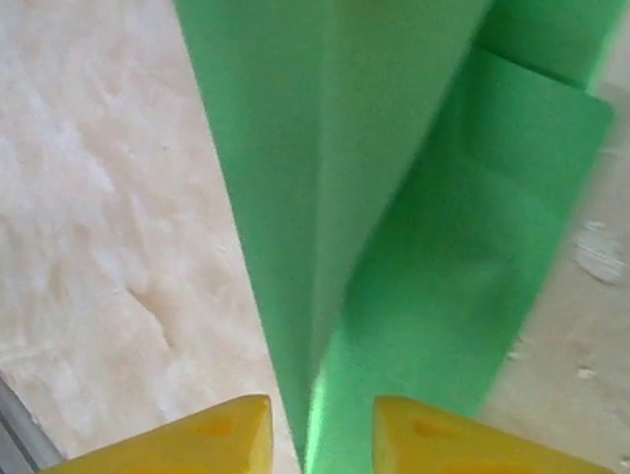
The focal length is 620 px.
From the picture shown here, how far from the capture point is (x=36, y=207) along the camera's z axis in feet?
0.696

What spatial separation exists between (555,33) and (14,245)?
211mm

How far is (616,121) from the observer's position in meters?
0.077

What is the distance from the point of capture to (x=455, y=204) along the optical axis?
0.311 ft

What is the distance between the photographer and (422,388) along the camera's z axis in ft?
0.345

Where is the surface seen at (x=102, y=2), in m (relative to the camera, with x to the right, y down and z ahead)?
(-0.057, -0.063, 0.161)

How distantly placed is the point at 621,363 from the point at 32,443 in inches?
9.29

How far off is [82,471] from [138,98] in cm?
10.7

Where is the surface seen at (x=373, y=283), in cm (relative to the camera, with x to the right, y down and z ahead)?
(1.0, 0.8, 10.8)

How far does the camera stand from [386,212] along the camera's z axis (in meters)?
0.104

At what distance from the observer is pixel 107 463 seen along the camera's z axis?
0.236 ft

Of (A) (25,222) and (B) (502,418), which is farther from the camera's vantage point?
(A) (25,222)

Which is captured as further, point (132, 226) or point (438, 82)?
point (132, 226)

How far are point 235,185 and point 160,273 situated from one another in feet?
0.136

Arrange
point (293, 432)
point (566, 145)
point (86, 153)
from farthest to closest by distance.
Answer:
point (86, 153), point (293, 432), point (566, 145)

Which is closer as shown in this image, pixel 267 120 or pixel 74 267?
pixel 267 120

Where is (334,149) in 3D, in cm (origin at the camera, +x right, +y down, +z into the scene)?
(0.3, -1.6, 10.9)

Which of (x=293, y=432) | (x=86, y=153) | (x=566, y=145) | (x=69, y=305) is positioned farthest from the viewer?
(x=69, y=305)

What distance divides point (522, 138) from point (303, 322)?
58 mm

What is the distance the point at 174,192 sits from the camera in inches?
5.92

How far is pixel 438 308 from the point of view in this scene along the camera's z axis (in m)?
0.100

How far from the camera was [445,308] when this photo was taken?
0.099 meters

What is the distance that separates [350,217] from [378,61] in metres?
0.027
